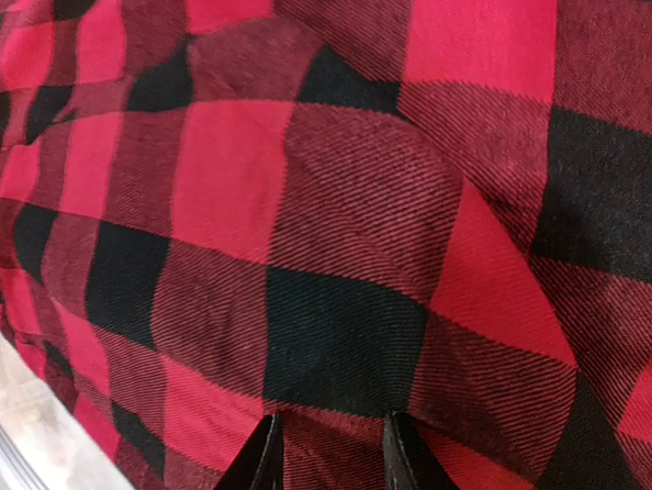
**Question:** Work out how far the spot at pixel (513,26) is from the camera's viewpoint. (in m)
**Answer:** Close to 0.073 meters.

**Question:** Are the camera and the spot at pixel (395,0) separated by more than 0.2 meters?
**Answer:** no

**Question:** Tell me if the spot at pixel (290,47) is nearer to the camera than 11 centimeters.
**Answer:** yes

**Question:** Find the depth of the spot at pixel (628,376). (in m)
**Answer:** Maybe 0.063 meters.

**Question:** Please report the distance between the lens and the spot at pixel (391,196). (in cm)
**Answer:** Close to 7.6 centimeters.

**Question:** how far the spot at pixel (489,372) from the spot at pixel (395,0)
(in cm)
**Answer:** About 9.3 centimeters.

